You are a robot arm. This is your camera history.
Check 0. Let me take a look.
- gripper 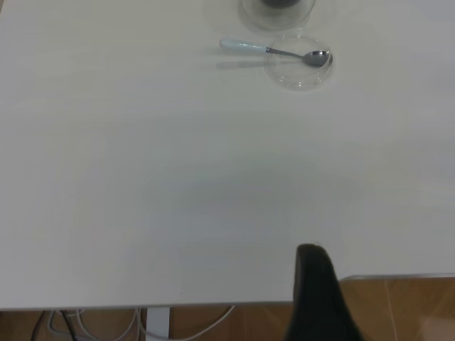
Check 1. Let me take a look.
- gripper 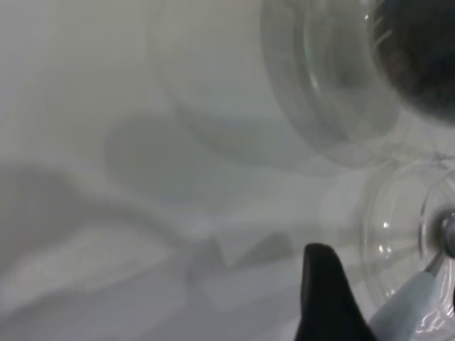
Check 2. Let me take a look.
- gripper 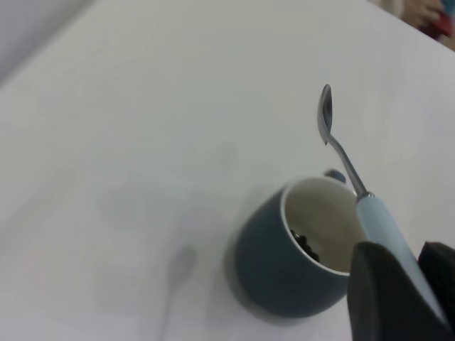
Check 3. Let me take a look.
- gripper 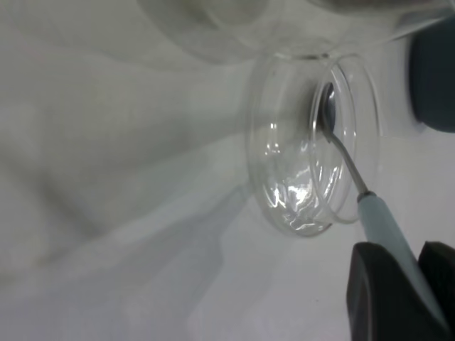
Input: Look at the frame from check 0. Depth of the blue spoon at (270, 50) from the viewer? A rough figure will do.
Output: 23 in
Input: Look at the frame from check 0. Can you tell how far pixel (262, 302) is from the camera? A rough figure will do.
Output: 18 in
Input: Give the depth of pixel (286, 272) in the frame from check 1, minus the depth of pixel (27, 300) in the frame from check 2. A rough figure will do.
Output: -5 in
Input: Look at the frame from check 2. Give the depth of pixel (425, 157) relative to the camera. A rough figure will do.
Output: 23 in
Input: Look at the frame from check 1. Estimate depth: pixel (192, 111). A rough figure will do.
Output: 6 in
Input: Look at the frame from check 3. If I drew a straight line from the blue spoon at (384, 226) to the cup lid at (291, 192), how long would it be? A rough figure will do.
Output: 3 in
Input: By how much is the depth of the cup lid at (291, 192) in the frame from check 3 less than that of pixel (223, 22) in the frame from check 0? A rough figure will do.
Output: 16 in
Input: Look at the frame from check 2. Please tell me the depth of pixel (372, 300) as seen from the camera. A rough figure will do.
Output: 4 in
